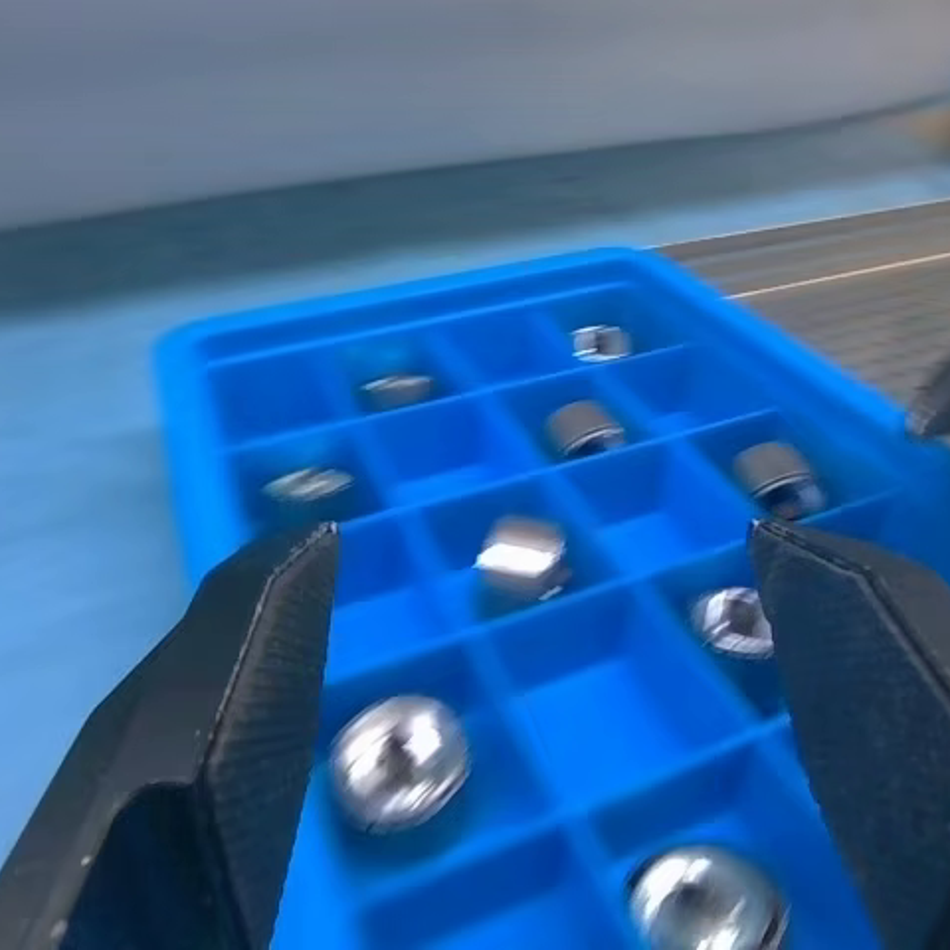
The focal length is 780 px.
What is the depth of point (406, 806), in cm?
18.5
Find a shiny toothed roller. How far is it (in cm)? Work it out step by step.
Position in the image: (402, 757)
Endpoints: (332, 786), (465, 741)
Size in pixels = √((465 - 332)² + (786 - 741)²) = 140 px
Physical size ≈ 3.4 cm
Distance = focal length × physical size / size in pixels = 780 × 3.4 / 140 = 18.9 cm
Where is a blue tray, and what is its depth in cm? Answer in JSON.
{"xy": [626, 747], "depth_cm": 21.1}
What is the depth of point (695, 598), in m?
0.237
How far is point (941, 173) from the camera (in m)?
0.634
